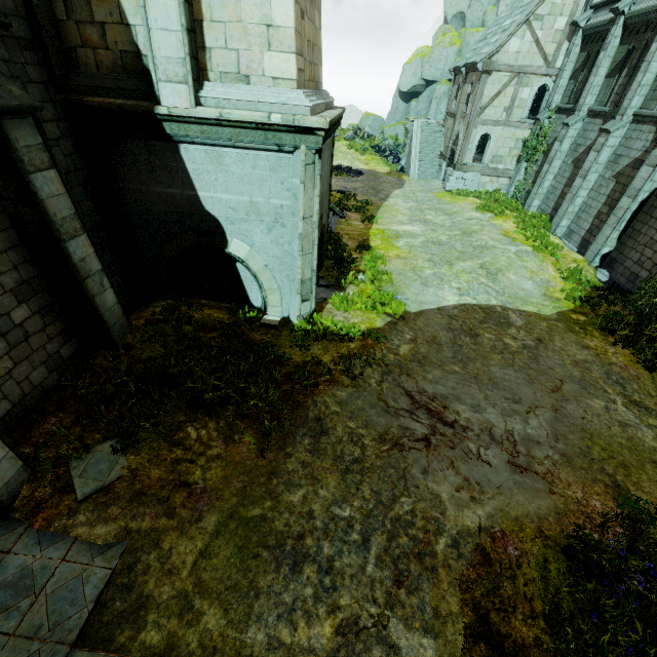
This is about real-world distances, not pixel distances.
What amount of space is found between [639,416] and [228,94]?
11.7 metres

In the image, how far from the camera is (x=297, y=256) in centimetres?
798

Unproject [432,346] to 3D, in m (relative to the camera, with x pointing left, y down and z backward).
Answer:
(-2.95, 0.51, -9.31)

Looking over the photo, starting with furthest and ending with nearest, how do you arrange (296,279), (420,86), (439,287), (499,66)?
(420,86) → (499,66) → (439,287) → (296,279)

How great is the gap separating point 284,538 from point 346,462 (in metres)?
1.68

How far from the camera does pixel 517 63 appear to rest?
19781 mm

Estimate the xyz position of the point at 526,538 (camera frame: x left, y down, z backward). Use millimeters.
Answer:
(-3266, 3470, -5430)

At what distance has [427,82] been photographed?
33500 mm

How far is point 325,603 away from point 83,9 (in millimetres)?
10821

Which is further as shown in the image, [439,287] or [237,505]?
[439,287]

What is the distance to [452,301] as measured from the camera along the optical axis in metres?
11.1

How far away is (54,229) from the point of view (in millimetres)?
5723

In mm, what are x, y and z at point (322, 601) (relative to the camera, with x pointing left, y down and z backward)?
(80, 3854, -4645)

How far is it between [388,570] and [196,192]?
324 inches

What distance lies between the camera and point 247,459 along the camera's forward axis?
6.11 meters

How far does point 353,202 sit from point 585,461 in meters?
17.7

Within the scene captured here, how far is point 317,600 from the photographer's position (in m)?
4.66

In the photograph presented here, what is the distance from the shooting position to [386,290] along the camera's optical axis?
11609mm

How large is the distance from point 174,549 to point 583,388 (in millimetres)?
9788

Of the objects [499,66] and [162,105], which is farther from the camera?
[499,66]

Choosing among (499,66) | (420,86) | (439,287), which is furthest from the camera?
(420,86)

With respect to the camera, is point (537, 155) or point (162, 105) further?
point (537, 155)

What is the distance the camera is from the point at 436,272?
12375 mm
